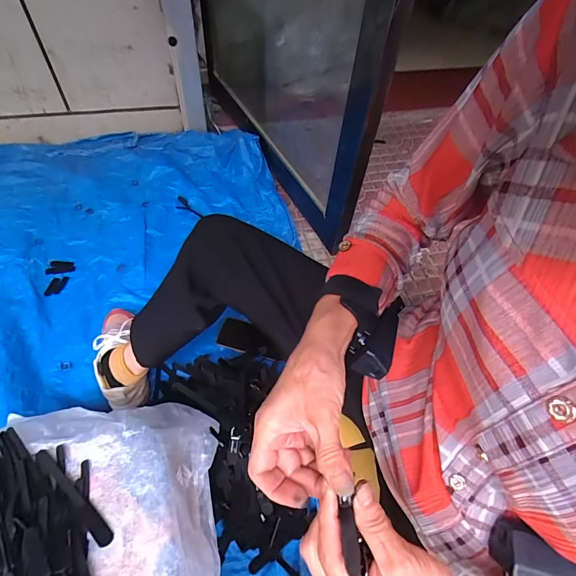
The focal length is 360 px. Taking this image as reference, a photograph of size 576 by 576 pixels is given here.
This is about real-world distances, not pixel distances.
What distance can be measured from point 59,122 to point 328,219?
3.124 feet

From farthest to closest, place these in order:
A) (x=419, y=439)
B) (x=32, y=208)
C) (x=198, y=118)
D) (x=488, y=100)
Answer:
(x=198, y=118)
(x=32, y=208)
(x=419, y=439)
(x=488, y=100)

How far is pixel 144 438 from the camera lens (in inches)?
19.07

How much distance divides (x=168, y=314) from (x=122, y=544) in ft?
0.962

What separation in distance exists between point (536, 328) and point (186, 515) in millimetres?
461

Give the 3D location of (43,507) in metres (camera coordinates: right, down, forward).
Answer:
(-0.285, 0.256, 0.420)

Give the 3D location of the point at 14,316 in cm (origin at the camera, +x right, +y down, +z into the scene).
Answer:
(-63.5, 6.7, 83.6)

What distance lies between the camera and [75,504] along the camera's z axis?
436 millimetres

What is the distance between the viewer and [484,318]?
22.0 centimetres

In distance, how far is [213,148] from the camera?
4.013 feet

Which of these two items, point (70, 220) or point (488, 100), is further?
point (70, 220)

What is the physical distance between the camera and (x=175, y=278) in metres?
0.555

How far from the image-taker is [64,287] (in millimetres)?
910

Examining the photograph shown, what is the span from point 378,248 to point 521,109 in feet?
0.511

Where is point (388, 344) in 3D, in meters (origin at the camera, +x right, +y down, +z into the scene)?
(0.094, 0.053, 0.336)

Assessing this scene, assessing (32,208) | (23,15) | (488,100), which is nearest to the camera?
(488,100)

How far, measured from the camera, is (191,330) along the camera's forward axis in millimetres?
592

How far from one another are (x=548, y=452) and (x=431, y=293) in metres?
0.405

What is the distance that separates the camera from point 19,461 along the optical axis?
1.487ft

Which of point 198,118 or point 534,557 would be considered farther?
point 198,118

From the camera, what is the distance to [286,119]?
1.394 meters

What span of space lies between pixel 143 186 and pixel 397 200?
981 millimetres

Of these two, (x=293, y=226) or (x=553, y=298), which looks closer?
(x=553, y=298)
